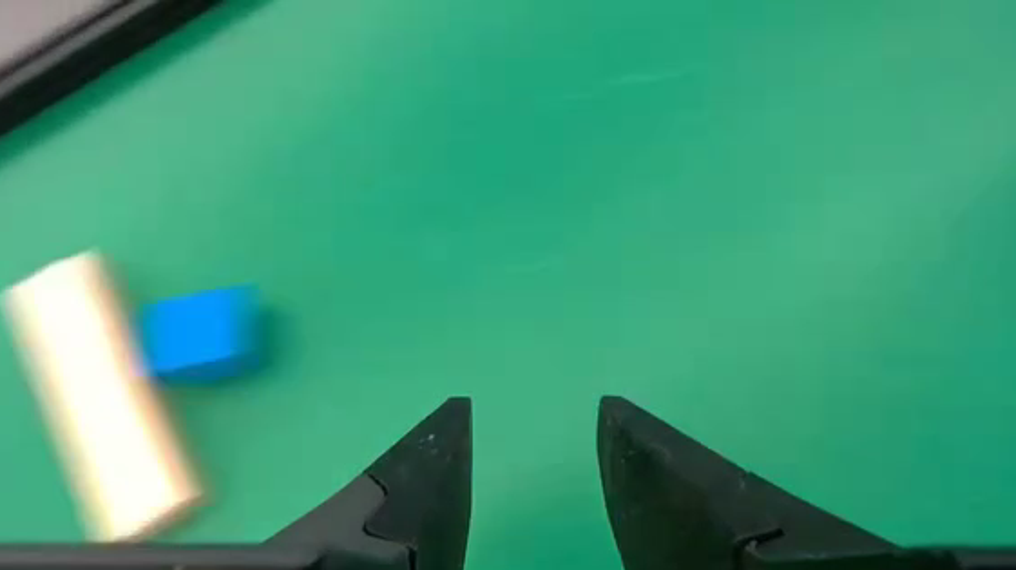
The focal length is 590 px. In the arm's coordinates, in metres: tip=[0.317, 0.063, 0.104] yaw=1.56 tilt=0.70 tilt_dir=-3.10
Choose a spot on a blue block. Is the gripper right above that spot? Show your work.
Blue block: at (200, 337)
Going straight down, the gripper lands at: (523, 488)
Gap right in the image: about -0.122 m
Gap up in the image: about 0.055 m
Image right, in the arm's axes = (cos(yaw), sin(yaw)) = (cos(1.56), sin(1.56)) = (0.011, 1.000)
Image up, in the arm's axes = (-sin(yaw), cos(yaw)) = (-1.000, 0.011)
Move = gap right * image right + gap up * image up = -0.122 * (0.011, 1.000) + 0.055 * (-1.000, 0.011) = (-0.056, -0.121) m
Target = tip + move = (0.317, 0.063) + (-0.056, -0.121) = (0.261, -0.058) m
Length of the move = sqrt((-0.056)^2 + (-0.121)^2) = 0.133 m
Lined up (within 0.02 m)? 0.133 >= 0.02, so no
